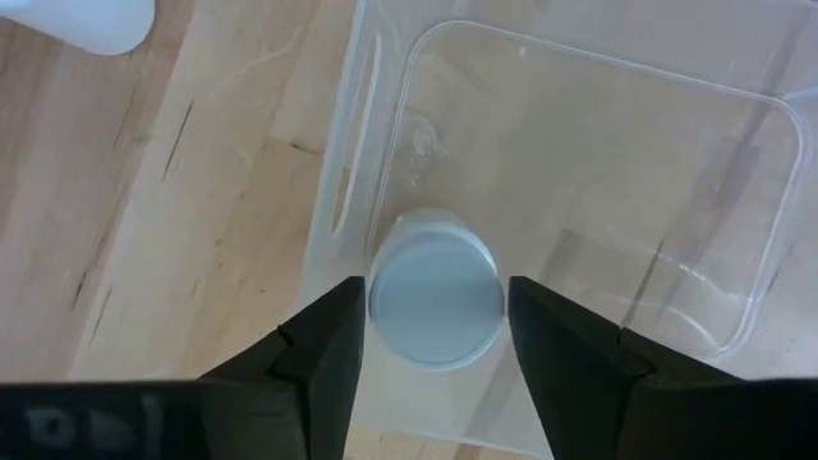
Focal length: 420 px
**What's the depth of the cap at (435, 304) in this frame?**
I'd say 3.6 in.

